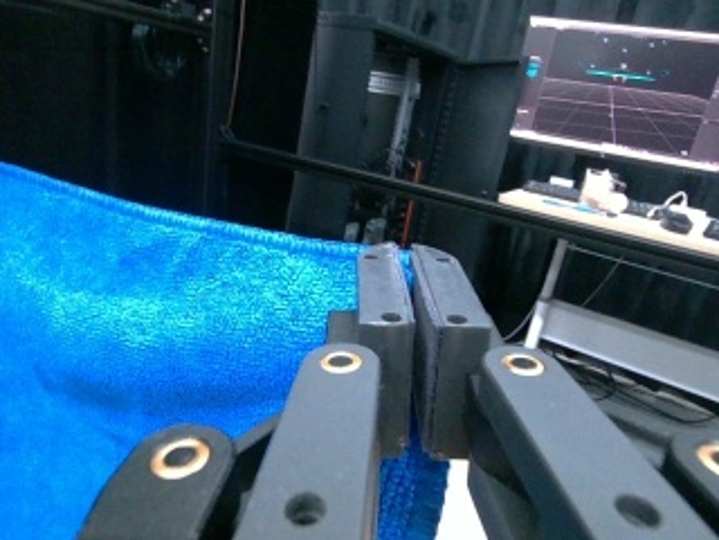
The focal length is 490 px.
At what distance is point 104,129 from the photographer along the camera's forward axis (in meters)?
1.291

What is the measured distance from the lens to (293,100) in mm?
1407

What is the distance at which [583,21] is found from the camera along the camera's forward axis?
4.456 feet

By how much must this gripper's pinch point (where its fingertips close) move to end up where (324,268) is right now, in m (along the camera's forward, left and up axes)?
(0.023, 0.019, 0.009)

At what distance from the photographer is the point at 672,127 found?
1.315 meters

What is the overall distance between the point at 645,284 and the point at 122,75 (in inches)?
70.66

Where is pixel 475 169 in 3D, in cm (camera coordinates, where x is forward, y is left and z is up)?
(161.8, -38.5, 33.2)

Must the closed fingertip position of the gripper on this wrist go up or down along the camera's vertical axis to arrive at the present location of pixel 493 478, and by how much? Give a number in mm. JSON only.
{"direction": "down", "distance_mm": 22}

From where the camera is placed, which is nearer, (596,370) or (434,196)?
(434,196)

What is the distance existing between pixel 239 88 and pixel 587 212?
3.391ft

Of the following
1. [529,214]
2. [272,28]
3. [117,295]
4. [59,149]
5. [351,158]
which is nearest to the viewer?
[117,295]

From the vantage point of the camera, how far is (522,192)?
1.332m

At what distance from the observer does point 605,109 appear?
1374 mm

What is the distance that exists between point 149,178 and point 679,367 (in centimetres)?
166.3

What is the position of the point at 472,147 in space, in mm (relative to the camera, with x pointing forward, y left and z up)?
(1669, -389, 419)

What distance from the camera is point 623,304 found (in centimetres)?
177.1

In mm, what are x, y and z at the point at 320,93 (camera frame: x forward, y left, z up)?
(1597, 128, 578)

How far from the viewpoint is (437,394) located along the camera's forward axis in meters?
0.081

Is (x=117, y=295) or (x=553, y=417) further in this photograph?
(x=117, y=295)

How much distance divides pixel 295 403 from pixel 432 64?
2085 millimetres

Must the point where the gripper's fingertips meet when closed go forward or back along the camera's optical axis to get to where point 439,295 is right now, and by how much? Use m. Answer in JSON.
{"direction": "back", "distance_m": 0.023}

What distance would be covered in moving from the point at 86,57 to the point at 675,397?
2.166 metres

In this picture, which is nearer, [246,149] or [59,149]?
[59,149]

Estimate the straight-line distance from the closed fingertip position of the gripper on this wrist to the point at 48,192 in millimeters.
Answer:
156

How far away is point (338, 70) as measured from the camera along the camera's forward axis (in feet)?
5.090

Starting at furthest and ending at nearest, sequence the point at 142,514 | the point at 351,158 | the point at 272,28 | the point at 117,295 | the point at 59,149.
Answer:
1. the point at 351,158
2. the point at 272,28
3. the point at 59,149
4. the point at 117,295
5. the point at 142,514

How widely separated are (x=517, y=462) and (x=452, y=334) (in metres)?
0.023
